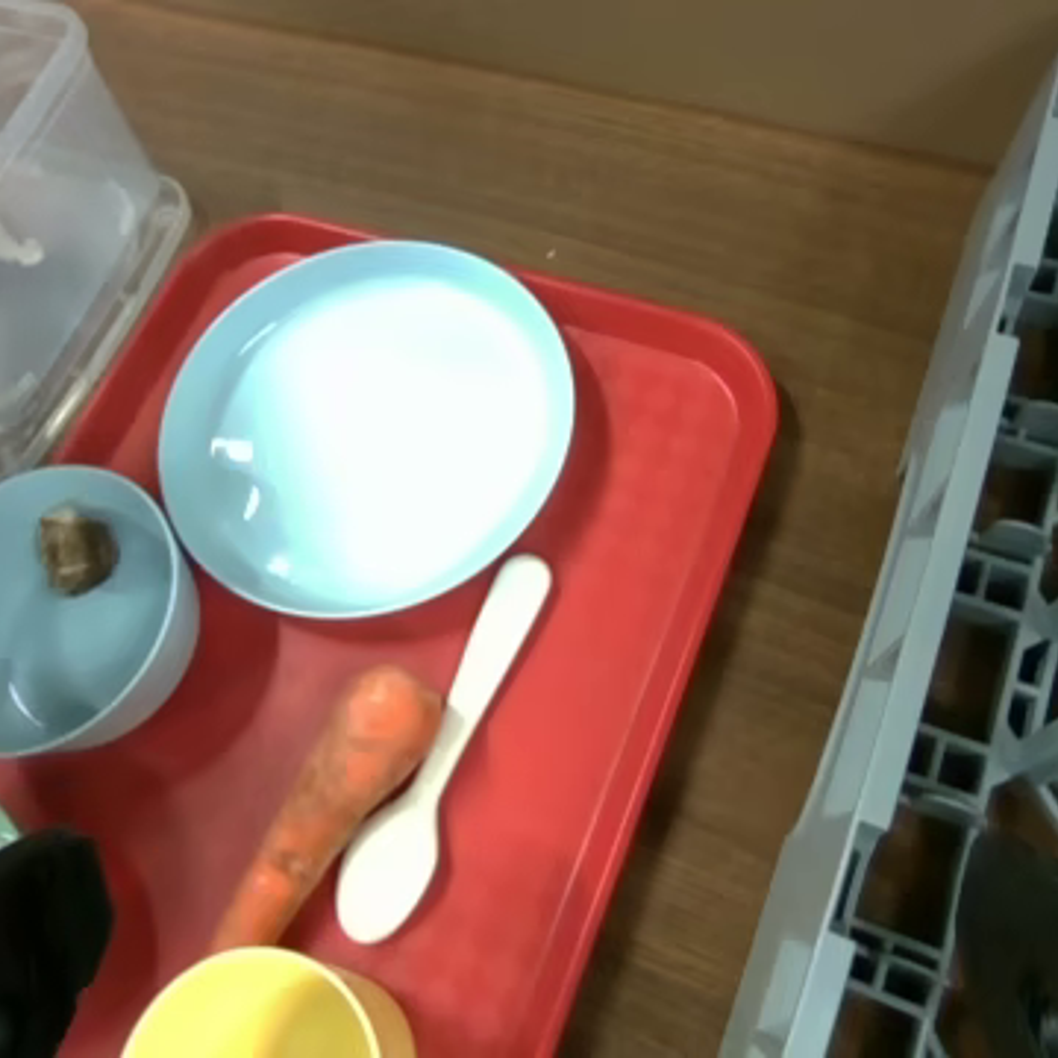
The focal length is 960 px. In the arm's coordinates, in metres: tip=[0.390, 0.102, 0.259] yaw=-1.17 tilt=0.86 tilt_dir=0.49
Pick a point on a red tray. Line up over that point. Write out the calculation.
Red tray: at (171, 794)
Spot straight below the gripper: (604, 934)
Offset right in the image ≈ -0.170 m
Offset up in the image ≈ 0.049 m
Image right, in the arm's axes = (cos(yaw), sin(yaw)) = (cos(-1.17), sin(-1.17)) = (0.390, -0.921)
Image up, in the arm's axes = (-sin(yaw), cos(yaw)) = (0.921, 0.390)
Move = offset right * image right + offset up * image up = -0.170 * (0.390, -0.921) + 0.049 * (0.921, 0.390) = (-0.021, 0.176) m
New position = tip + move = (0.390, 0.102) + (-0.021, 0.176) = (0.369, 0.278) m
Length of the move = sqrt((-0.021)^2 + 0.176^2) = 0.177 m
Lined up before moving (within 0.02 m)? 0.177 >= 0.02, so no
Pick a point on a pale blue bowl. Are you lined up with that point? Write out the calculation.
Pale blue bowl: at (36, 671)
Spot straight below the gripper: (604, 934)
Offset right in the image ≈ -0.239 m
Offset up in the image ≈ 0.101 m
Image right, in the arm's axes = (cos(yaw), sin(yaw)) = (cos(-1.17), sin(-1.17)) = (0.390, -0.921)
Image up, in the arm's axes = (-sin(yaw), cos(yaw)) = (0.921, 0.390)
Move = offset right * image right + offset up * image up = -0.239 * (0.390, -0.921) + 0.101 * (0.921, 0.390) = (0.000, 0.260) m
New position = tip + move = (0.390, 0.102) + (0.000, 0.260) = (0.390, 0.362) m
Length of the move = sqrt(0.000^2 + 0.260^2) = 0.260 m
Lined up (within 0.02 m)? 0.260 >= 0.02, so no
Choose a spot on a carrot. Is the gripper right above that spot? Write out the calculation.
Carrot: at (389, 715)
Spot straight below the gripper: (604, 934)
Offset right in the image ≈ -0.073 m
Offset up in the image ≈ 0.071 m
Image right, in the arm's axes = (cos(yaw), sin(yaw)) = (cos(-1.17), sin(-1.17)) = (0.390, -0.921)
Image up, in the arm's axes = (-sin(yaw), cos(yaw)) = (0.921, 0.390)
Move = offset right * image right + offset up * image up = -0.073 * (0.390, -0.921) + 0.071 * (0.921, 0.390) = (0.037, 0.095) m
New position = tip + move = (0.390, 0.102) + (0.037, 0.095) = (0.427, 0.197) m
Length of the move = sqrt(0.037^2 + 0.095^2) = 0.102 m
Lined up (within 0.02 m)? 0.102 >= 0.02, so no
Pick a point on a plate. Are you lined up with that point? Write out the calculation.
Plate: at (368, 421)
Spot straight below the gripper: (604, 934)
Offset right in the image ≈ -0.101 m
Offset up in the image ≈ 0.211 m
Image right, in the arm's axes = (cos(yaw), sin(yaw)) = (cos(-1.17), sin(-1.17)) = (0.390, -0.921)
Image up, in the arm's axes = (-sin(yaw), cos(yaw)) = (0.921, 0.390)
Move = offset right * image right + offset up * image up = -0.101 * (0.390, -0.921) + 0.211 * (0.921, 0.390) = (0.155, 0.175) m
New position = tip + move = (0.390, 0.102) + (0.155, 0.175) = (0.545, 0.277) m
Length of the move = sqrt(0.155^2 + 0.175^2) = 0.234 m
Lined up (within 0.02 m)? 0.234 >= 0.02, so no
